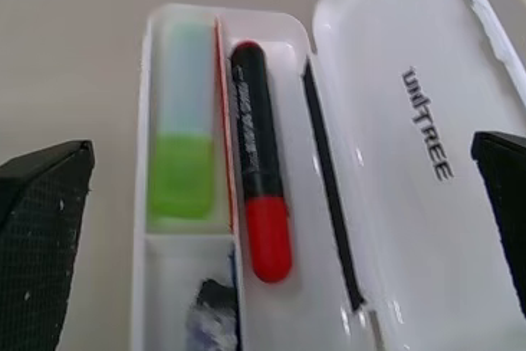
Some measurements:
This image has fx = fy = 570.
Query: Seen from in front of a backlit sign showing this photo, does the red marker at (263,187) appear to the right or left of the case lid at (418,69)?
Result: left
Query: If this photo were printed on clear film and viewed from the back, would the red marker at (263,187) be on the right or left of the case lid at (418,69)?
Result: right
